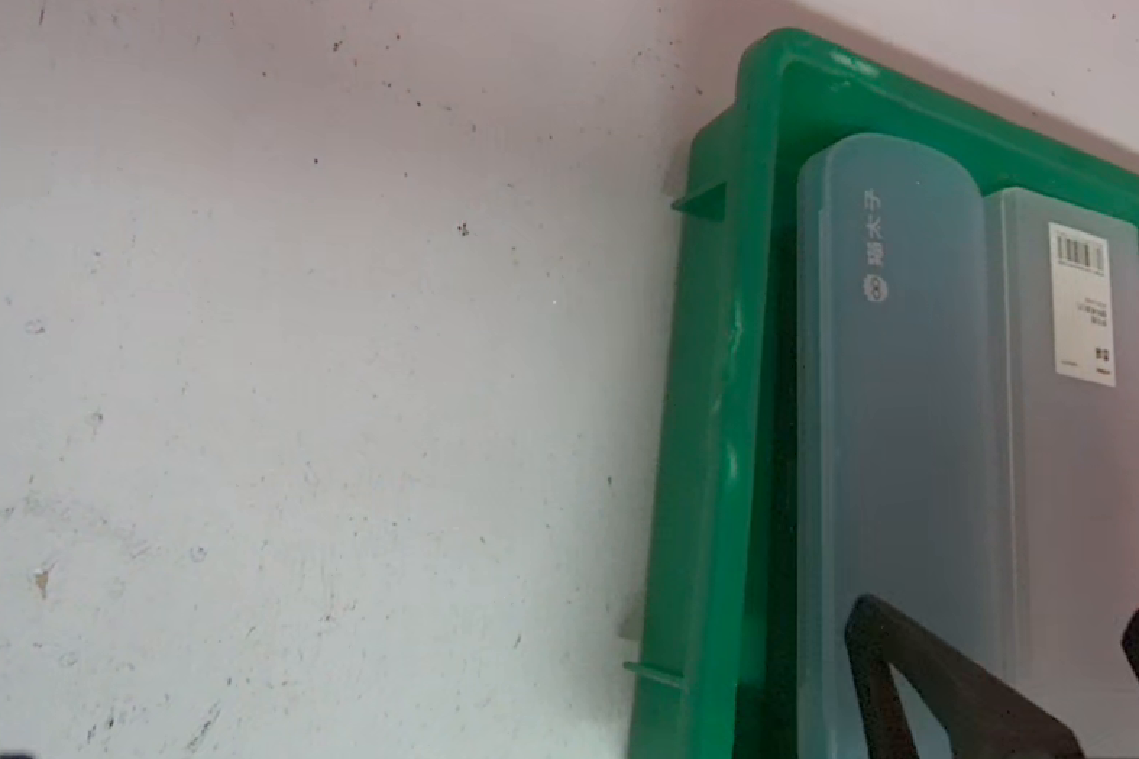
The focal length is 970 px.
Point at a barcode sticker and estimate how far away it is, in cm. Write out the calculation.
Position in the image: (1084, 335)
Endpoints: (1077, 229), (1085, 380)
Size in the image = sqrt((1085 - 1077)**2 + (380 - 229)**2) = 151 px
True size ~ 5.7 cm
Depth = focal length * true size / size in the image = 970 * 5.7 / 151 = 36.6 cm
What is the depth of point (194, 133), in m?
0.301
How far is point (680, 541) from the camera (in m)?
0.311
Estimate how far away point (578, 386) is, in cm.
33.8
